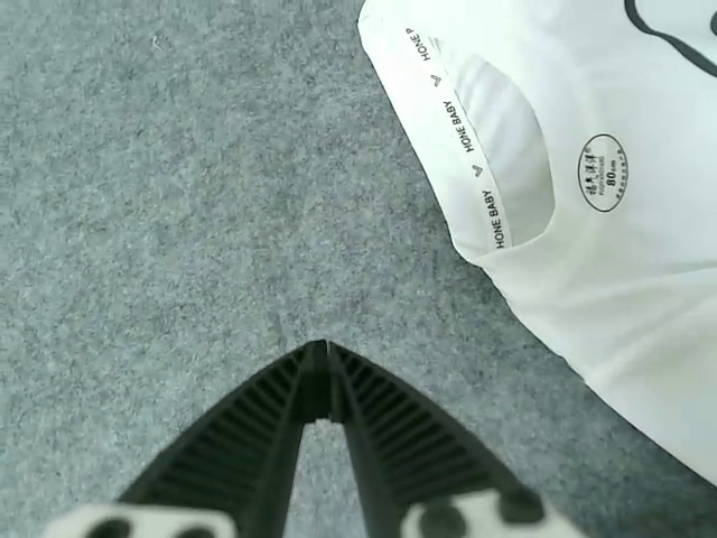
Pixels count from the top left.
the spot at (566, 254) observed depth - 21.8cm.
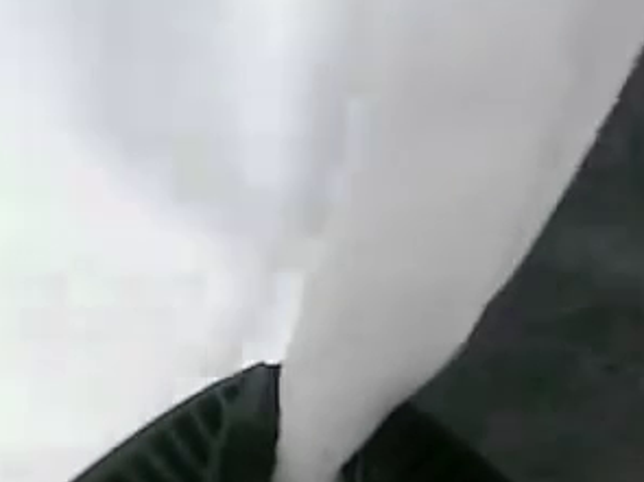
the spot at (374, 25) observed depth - 11.6cm.
